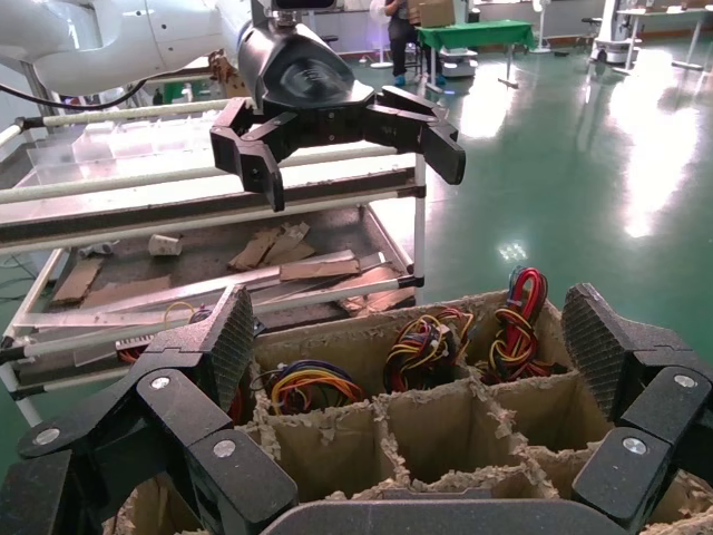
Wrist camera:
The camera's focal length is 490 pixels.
- closest between the spot at x=452, y=318 and the spot at x=201, y=185: the spot at x=452, y=318
- the spot at x=370, y=279 to the spot at x=201, y=185 dist: 56.7 cm
- the spot at x=313, y=377 range from camera: 40.8 cm
- more remote of the spot at x=425, y=441 and the spot at x=97, y=197: the spot at x=97, y=197
- camera distance difference the spot at x=370, y=279 vs the spot at x=342, y=470: 104.0 cm
